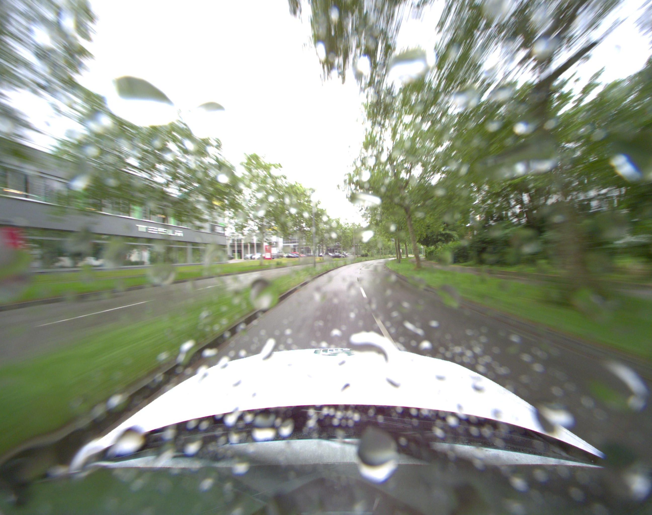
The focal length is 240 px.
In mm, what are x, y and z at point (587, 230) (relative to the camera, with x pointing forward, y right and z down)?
(12189, 12863, -1276)

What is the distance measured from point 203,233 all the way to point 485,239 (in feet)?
115

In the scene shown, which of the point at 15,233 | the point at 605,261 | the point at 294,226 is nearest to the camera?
the point at 605,261

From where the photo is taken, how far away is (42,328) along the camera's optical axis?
5570 millimetres

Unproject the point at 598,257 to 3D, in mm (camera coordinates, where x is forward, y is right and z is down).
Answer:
(11942, 13128, 73)

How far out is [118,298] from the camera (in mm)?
9515

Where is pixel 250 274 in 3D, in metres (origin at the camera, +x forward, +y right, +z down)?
(22.04, -7.26, 1.64)

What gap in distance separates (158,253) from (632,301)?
3403 centimetres

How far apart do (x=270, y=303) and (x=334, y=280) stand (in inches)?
338

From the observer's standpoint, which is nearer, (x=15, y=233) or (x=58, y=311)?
(x=58, y=311)

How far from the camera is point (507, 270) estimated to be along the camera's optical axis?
58.7ft

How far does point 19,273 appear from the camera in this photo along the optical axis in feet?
51.3

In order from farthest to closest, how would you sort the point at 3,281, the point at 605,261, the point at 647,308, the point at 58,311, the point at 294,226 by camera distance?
the point at 294,226, the point at 3,281, the point at 605,261, the point at 58,311, the point at 647,308

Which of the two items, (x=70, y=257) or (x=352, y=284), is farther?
(x=70, y=257)

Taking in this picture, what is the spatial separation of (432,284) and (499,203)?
69.5ft

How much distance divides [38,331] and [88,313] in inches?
72.7

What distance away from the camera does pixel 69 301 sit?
29.7ft

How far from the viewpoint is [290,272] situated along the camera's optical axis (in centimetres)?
1725

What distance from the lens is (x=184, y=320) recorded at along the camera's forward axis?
4.09 m

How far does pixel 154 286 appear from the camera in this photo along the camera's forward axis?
13065mm

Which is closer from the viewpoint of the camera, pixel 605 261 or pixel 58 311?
pixel 58 311

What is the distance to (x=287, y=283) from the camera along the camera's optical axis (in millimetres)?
11264

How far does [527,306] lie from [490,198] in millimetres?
31064
